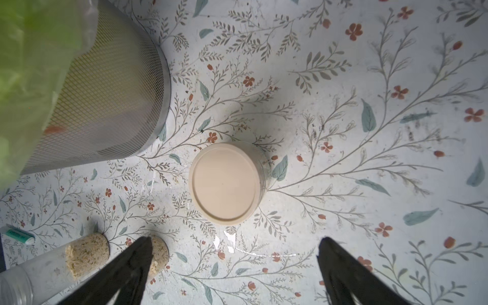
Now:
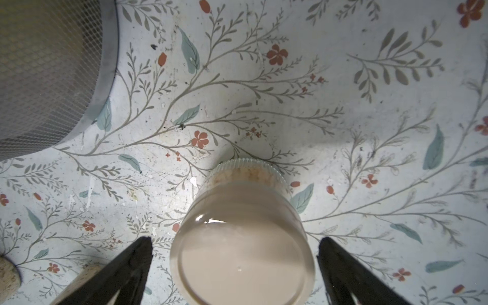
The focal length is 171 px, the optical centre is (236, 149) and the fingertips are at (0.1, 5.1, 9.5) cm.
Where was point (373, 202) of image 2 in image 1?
[334, 163]
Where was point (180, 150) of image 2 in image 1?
[201, 146]
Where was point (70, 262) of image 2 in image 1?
[138, 236]
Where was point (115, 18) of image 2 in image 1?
[169, 83]
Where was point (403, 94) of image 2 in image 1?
[330, 85]
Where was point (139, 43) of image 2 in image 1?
[180, 92]
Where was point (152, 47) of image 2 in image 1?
[186, 92]
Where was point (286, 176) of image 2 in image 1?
[267, 153]
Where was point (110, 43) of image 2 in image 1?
[167, 94]
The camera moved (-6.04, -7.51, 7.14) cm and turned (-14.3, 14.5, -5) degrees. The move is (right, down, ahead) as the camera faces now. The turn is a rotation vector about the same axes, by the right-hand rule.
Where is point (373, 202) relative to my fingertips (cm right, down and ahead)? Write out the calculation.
Same point in image 1: (334, 163)
Lens distortion: small
Corrected for the turn = (334, 163) rotated by (14.3, -14.5, 5) degrees = (283, 127)
Parallax in x = 283 - 373 = -90 px
Pixels from centre = 283 - 236 = 47 px
Depth = (focal length · move right - pixels from centre · move ahead) / parallax = (171 · (-6.04) - 47 · 7.14) / (-90) = (-1032.84 - 335.58) / (-90) = -1368.42 / (-90) = 15.2 cm
Right of the camera ≈ 12.2 cm
Down from the camera ≈ 4.4 cm
Offset = (right, down, depth) - fingertips = (12.2, 4.4, 15.2) - (0.1, 5.1, 9.5) = (12.1, -0.7, 5.7) cm
Would closing now pinch that exact spot? no
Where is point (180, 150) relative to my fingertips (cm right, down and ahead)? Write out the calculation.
Same point in image 1: (201, 146)
Lens distortion: small
Corrected for the turn = (201, 146) rotated by (14.3, -14.5, 5) degrees = (152, 94)
Parallax in y = 94 - 150 = -56 px
Pixels from centre = 94 - 149 = -55 px
Depth = (focal length · move down - pixels from centre · move ahead) / parallax = (171 · (-7.51) - (-55) · 7.14) / (-56) = (-1284.21 - (-392.7)) / (-56) = -891.51 / (-56) = 15.9 cm
Right of the camera = (x - centre x) · depth / focal length = (180 - 236) · 15.9 / 171 = -5.2 cm
Down from the camera = (y - centre y) · depth / focal length = (150 - 149) · 15.9 / 171 = 0.1 cm
Offset = (right, down, depth) - fingertips = (-5.2, 0.1, 15.9) - (0.1, 5.1, 9.5) = (-5.3, -5.0, 6.4) cm
Would closing now pinch that exact spot? no
